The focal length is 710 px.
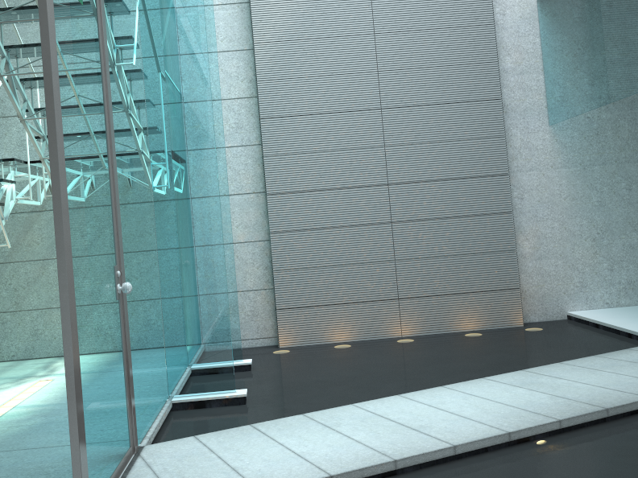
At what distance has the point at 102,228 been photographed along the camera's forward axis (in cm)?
278

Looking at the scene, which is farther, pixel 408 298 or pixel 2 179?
pixel 408 298

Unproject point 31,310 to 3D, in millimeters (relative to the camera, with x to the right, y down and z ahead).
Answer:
(-2370, 589, 5825)

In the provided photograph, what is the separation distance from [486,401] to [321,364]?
1.69m

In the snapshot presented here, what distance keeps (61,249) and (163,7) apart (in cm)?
225

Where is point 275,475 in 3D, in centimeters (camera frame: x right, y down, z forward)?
(-16, 87, 267)

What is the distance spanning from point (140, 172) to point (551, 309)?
12.7ft

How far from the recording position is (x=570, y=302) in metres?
6.13

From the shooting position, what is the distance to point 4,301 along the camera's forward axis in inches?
228

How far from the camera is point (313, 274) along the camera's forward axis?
19.0ft

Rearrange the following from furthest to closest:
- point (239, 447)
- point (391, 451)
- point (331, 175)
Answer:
point (331, 175) > point (239, 447) > point (391, 451)

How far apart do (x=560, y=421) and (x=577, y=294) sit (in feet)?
10.7

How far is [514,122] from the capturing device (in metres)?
6.07

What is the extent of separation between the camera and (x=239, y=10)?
19.4 ft

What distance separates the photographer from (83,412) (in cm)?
232

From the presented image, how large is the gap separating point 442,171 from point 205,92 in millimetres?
2475

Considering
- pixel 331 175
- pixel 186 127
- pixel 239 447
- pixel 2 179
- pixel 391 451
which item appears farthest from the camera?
pixel 331 175

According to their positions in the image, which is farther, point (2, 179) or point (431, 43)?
point (431, 43)

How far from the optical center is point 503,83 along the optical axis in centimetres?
606

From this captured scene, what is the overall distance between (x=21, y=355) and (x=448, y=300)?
11.5 ft

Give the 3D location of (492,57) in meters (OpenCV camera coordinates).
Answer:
(1.42, -1.49, 5.87)

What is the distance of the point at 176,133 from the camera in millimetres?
4015

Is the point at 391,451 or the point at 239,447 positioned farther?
the point at 239,447
